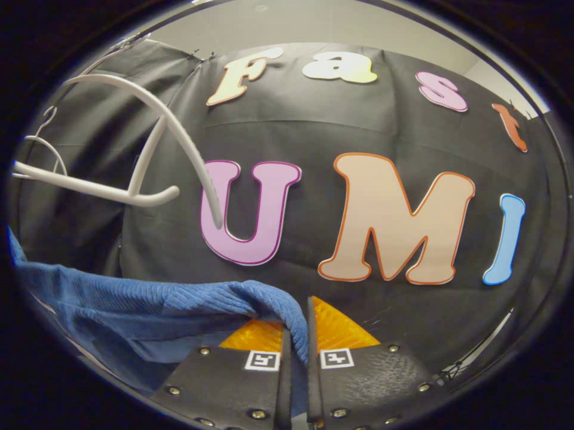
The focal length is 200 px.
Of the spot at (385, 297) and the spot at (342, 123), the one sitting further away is the spot at (342, 123).
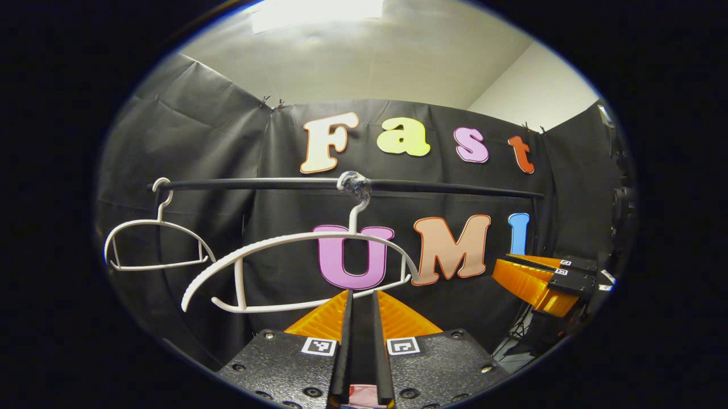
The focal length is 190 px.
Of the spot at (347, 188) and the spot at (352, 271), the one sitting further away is the spot at (352, 271).
